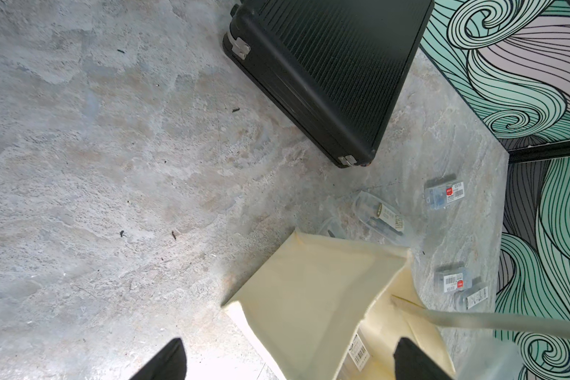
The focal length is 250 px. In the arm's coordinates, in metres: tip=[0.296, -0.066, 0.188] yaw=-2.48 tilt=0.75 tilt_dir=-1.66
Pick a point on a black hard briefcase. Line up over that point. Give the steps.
Black hard briefcase: at (326, 60)
Going straight down, the gripper lands at: (194, 269)
Error right in the image ≈ 0.122 m
Error up in the image ≈ 0.212 m
Image right, in the arm's axes = (cos(yaw), sin(yaw)) = (cos(-2.48), sin(-2.48)) = (-0.789, -0.614)
Image up, in the arm's axes = (-sin(yaw), cos(yaw)) = (0.614, -0.789)
Move = error right * image right + error up * image up = 0.122 * (-0.789, -0.614) + 0.212 * (0.614, -0.789) = (0.034, -0.242) m
Target = tip + move = (0.296, -0.066) + (0.034, -0.242) = (0.330, -0.308) m
Distance to move = sqrt(0.034^2 + (-0.242)^2) = 0.244 m
Lined up to begin with (within 0.02 m)? 0.244 >= 0.02, so no
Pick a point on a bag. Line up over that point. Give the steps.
Bag: at (316, 295)
Going straight down, the gripper lands at: (194, 269)
Error right in the image ≈ 0.077 m
Error up in the image ≈ -0.012 m
Image right, in the arm's axes = (cos(yaw), sin(yaw)) = (cos(-2.48), sin(-2.48)) = (-0.789, -0.614)
Image up, in the arm's axes = (-sin(yaw), cos(yaw)) = (0.614, -0.789)
Move = error right * image right + error up * image up = 0.077 * (-0.789, -0.614) + (-0.012) * (0.614, -0.789) = (-0.068, -0.038) m
Target = tip + move = (0.296, -0.066) + (-0.068, -0.038) = (0.228, -0.104) m
Distance to move = sqrt((-0.068)^2 + (-0.038)^2) = 0.078 m
Lined up to begin with (within 0.02 m)? 0.078 >= 0.02, so no
